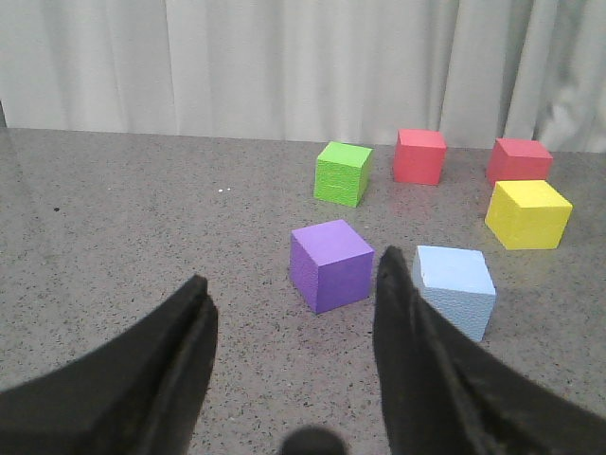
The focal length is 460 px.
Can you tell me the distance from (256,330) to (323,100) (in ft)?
1.48

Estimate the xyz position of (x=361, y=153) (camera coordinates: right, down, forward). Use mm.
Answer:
(77, -71, 621)

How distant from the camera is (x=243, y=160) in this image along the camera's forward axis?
0.73 metres

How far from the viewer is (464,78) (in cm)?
72.7

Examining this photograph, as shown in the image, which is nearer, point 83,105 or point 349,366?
point 349,366

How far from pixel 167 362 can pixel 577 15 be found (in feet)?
2.69

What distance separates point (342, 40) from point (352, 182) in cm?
25.6

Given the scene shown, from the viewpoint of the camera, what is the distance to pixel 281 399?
0.37 meters

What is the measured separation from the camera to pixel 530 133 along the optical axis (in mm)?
778

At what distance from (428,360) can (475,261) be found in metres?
0.37

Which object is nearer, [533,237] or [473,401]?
[473,401]

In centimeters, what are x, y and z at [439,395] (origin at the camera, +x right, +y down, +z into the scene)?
(2.3, 3.3, 8.1)

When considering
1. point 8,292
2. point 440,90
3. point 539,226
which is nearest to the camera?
point 8,292

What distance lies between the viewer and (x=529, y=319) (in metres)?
0.45

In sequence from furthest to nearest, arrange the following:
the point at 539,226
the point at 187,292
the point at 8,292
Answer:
the point at 539,226 > the point at 8,292 > the point at 187,292

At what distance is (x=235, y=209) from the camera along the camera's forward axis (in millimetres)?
604

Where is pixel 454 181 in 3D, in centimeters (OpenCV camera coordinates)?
(22.3, -3.7, 69.1)

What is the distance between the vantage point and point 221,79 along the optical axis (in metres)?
0.75

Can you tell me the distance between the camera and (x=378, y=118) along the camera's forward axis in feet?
2.55

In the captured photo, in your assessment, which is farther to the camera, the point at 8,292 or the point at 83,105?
the point at 83,105

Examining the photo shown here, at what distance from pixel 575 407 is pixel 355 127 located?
74.1 cm

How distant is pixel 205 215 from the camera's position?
58.9 cm

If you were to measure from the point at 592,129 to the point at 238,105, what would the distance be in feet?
1.95
